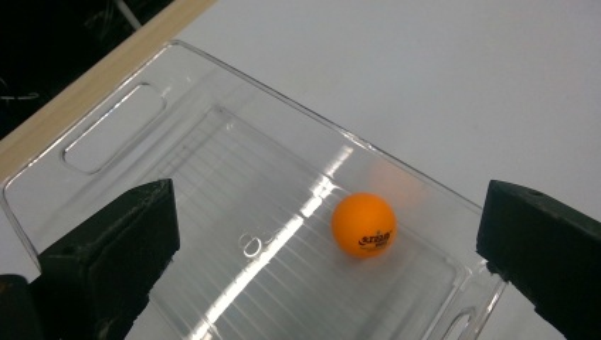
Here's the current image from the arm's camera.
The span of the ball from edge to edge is 4.0 cm.
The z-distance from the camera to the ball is 17.7 cm.
